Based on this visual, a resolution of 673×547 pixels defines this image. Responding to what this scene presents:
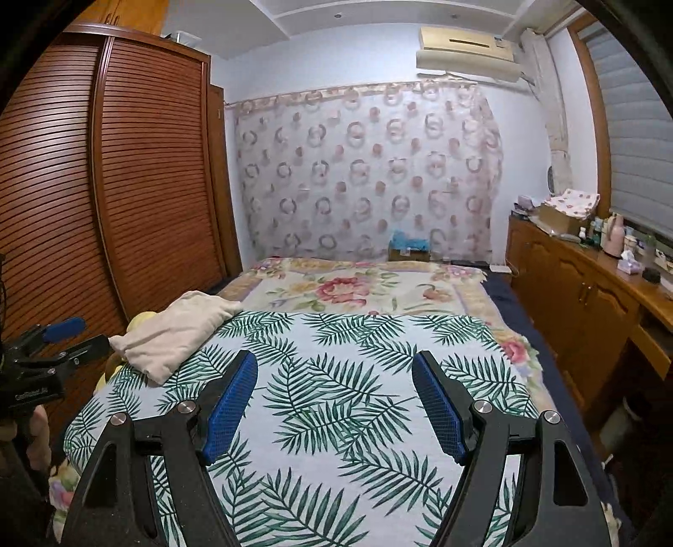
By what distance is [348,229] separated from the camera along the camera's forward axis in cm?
217.7

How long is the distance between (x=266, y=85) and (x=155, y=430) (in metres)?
2.572

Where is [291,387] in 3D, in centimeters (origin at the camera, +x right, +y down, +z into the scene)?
(-6.4, 14.3, 35.8)

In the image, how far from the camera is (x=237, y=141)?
2014 mm

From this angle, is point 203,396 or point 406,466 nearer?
point 203,396

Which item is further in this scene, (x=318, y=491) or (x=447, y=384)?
(x=318, y=491)

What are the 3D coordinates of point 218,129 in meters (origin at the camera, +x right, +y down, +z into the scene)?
(-0.988, -1.336, 1.761)

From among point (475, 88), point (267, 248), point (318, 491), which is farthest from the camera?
point (267, 248)

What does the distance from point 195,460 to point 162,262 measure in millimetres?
1184

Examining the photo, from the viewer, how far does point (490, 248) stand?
191.8 centimetres

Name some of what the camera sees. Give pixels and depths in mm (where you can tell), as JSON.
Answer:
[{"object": "folded cream garment", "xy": [177, 332], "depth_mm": 444}, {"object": "wooden cabinet", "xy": [589, 303]}, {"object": "sheet", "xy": [337, 379], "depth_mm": 367}, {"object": "patterned curtain", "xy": [361, 176], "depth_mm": 1978}]

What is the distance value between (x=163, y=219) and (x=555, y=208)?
2.202 meters

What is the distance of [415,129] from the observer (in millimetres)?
1714

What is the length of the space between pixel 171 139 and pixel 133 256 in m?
0.578

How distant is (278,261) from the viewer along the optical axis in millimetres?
1587

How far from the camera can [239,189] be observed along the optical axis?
7.247 ft

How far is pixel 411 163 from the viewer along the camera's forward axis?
1.844 meters

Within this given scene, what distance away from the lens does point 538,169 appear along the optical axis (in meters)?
1.543
